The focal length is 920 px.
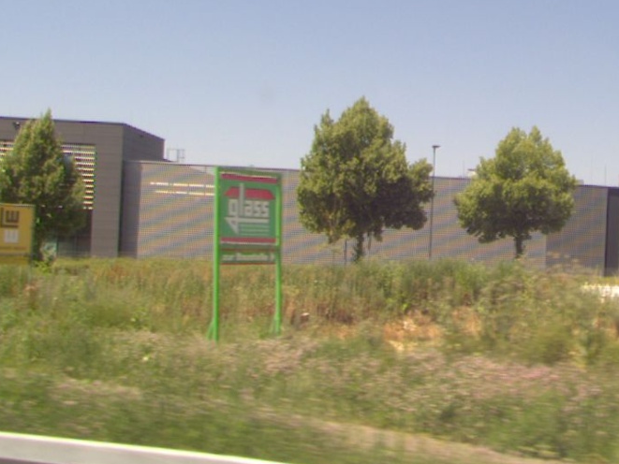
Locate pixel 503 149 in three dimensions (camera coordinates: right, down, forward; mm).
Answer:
(12004, -4974, 55877)

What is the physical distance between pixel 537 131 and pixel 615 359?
1818 inches

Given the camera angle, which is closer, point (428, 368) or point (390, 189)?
point (428, 368)

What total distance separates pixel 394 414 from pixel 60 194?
42.9 metres

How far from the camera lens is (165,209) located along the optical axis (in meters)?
73.5

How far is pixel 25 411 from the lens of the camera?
796 cm

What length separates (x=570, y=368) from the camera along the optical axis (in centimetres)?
1276

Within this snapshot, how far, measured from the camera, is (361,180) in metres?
52.6

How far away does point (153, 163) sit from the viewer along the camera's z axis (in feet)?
242

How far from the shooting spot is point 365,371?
1405cm

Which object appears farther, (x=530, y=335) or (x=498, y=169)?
(x=498, y=169)

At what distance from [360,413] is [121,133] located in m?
62.4

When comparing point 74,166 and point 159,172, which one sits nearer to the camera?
point 74,166

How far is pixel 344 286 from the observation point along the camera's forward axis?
119ft

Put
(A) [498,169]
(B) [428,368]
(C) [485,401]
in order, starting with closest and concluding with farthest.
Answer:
(C) [485,401] → (B) [428,368] → (A) [498,169]

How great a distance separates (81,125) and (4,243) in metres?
50.4

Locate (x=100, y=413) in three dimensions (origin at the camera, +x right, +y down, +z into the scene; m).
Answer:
(-1.58, 1.36, 7.55)

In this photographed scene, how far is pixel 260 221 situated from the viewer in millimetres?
18924

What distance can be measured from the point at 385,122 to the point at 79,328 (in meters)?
38.5

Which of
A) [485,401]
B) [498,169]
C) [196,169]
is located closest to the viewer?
[485,401]

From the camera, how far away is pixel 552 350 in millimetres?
13105

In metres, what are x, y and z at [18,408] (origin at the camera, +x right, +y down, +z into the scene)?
(-2.30, 1.38, 7.96)

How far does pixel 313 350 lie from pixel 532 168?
139 feet
